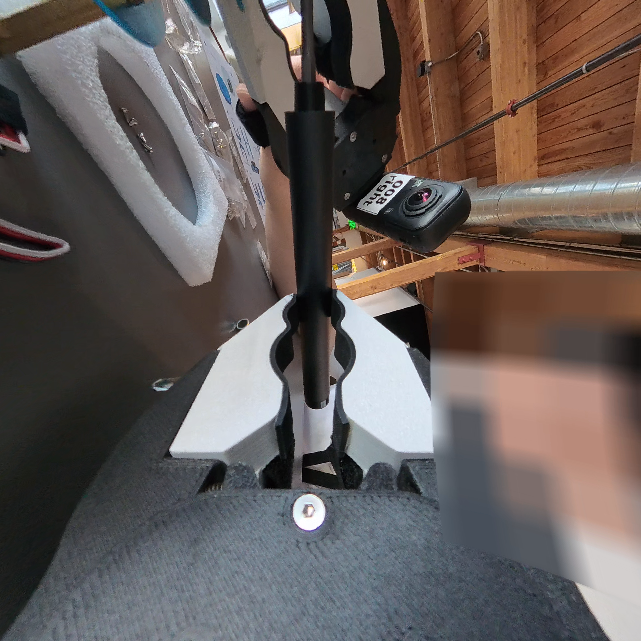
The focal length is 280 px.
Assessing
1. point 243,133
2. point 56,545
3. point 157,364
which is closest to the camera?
point 56,545

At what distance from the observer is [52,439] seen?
0.225 ft

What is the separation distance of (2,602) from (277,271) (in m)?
0.350

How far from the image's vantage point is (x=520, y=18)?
7.413 feet

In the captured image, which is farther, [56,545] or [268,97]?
[268,97]

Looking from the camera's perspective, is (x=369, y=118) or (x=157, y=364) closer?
(x=157, y=364)

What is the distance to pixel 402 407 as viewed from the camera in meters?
0.074

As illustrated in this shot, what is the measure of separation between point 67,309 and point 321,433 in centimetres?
29.3

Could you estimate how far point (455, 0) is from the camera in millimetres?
3084

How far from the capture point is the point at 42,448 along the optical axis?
2.60 inches

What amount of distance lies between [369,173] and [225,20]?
0.125m

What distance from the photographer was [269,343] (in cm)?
9.7

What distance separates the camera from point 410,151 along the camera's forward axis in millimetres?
4683

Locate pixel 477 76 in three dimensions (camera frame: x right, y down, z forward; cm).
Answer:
(172.9, -269.7, 307.7)

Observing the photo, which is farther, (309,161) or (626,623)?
(626,623)

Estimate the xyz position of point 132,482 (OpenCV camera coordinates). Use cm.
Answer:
(-4.0, 3.5, 5.8)

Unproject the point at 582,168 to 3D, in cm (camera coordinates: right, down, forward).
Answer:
(208.6, -120.6, 222.8)

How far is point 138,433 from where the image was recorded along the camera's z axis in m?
0.068

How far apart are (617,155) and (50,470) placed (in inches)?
122.67

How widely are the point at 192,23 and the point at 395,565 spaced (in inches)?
21.20

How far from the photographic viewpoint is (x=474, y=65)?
306.7cm

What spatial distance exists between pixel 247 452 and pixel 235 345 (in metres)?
0.040

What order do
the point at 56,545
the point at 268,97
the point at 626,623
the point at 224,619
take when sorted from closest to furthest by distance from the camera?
the point at 224,619 < the point at 56,545 < the point at 268,97 < the point at 626,623
